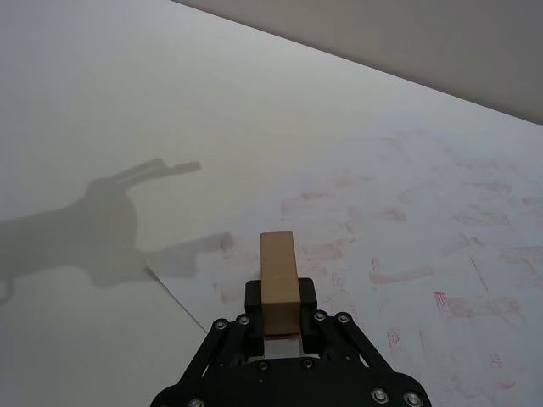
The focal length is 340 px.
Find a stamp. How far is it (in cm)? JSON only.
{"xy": [278, 271], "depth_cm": 16.7}
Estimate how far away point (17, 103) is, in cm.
32.5
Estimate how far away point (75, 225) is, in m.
0.222
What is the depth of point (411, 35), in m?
0.385
